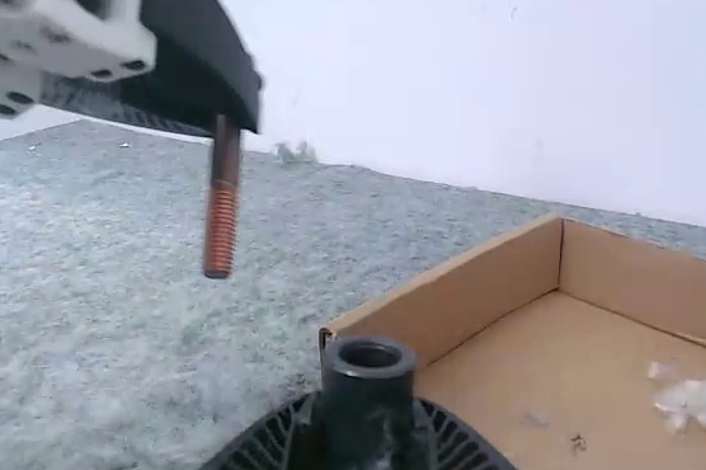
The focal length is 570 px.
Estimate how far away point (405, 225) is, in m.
0.385
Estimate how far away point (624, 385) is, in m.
0.227
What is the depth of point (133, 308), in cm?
28.4
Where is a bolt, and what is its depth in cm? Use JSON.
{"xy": [220, 187], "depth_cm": 17.1}
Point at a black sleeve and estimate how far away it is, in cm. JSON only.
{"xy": [363, 423], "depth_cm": 10.4}
